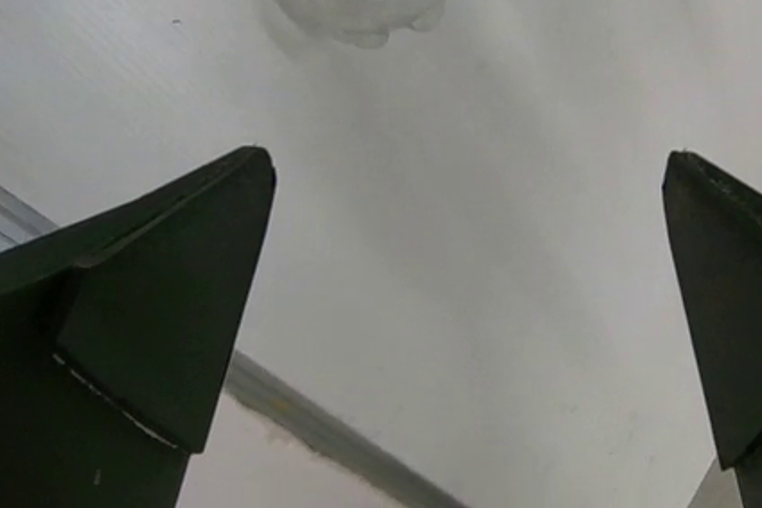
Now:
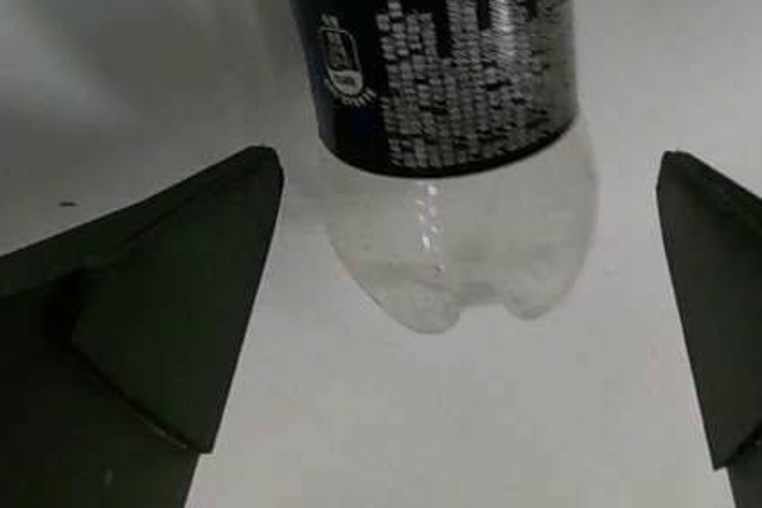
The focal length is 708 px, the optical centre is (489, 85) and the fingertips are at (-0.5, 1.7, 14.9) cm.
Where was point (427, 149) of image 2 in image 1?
out of view
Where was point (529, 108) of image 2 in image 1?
out of view
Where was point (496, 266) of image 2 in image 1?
[401, 1]
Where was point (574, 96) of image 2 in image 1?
out of view
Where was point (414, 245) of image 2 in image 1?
out of view
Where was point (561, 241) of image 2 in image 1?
out of view
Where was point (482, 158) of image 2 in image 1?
out of view
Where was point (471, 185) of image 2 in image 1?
out of view
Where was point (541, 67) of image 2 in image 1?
out of view
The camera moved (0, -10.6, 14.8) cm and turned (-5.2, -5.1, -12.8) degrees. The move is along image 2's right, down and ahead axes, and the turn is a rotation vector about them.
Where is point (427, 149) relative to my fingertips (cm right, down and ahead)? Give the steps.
Match in image 1: out of view, so can't triangulate
Estimated depth ≈ 12.8 cm
Right of the camera = (x - centre x) * depth / focal length = (427 - 489) * 12.8 / 708 = -1.1 cm
Down from the camera = (y - centre y) * depth / focal length = (149 - 85) * 12.8 / 708 = 1.2 cm
Offset = (right, down, depth) - fingertips = (-1.1, 1.2, 12.8) - (-0.5, 1.7, 14.9) = (-0.6, -0.5, -2.1) cm
Would the fingertips close on that exact spot? no
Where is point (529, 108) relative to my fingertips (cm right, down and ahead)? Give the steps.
Match in image 1: out of view, so can't triangulate
Estimated depth ≈ 13.1 cm
Right of the camera = (x - centre x) * depth / focal length = (529 - 489) * 13.1 / 708 = 0.7 cm
Down from the camera = (y - centre y) * depth / focal length = (108 - 85) * 13.1 / 708 = 0.4 cm
Offset = (right, down, depth) - fingertips = (0.7, 0.4, 13.1) - (-0.5, 1.7, 14.9) = (1.2, -1.3, -1.8) cm
Would the fingertips close on that exact spot? no
